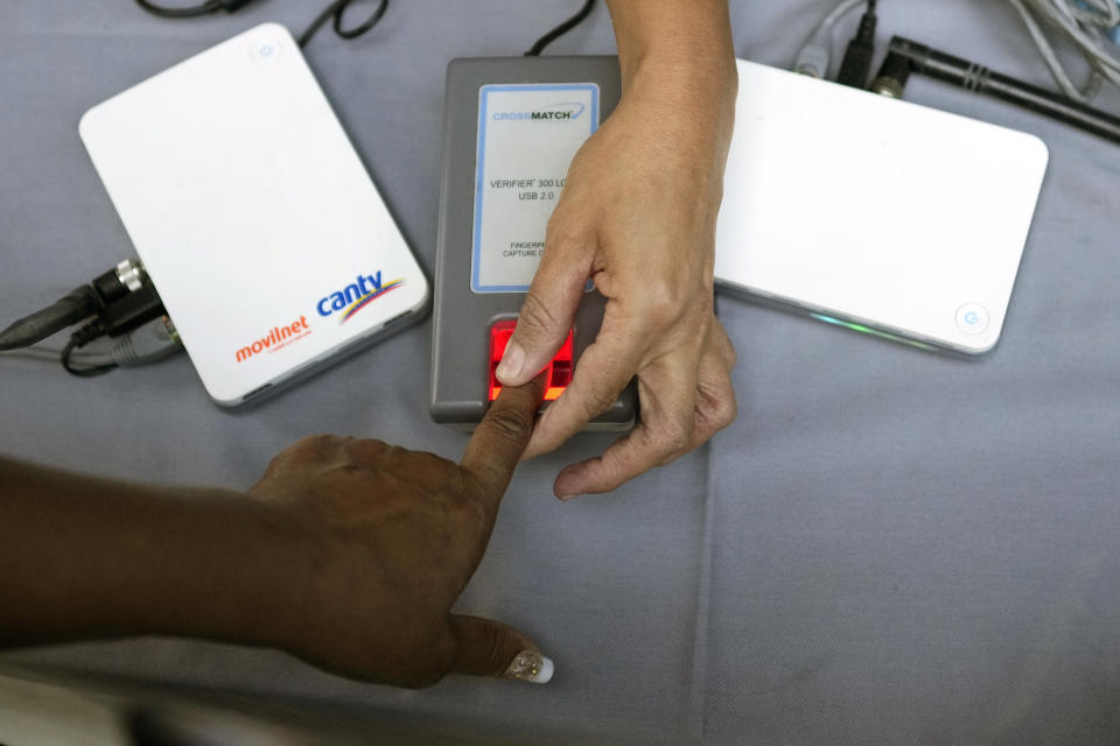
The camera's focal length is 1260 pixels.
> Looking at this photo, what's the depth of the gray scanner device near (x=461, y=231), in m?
Around 0.600 metres.
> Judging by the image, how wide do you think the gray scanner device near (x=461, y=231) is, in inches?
Around 3.4 inches.
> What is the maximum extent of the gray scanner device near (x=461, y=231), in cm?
Around 17.5 centimetres.
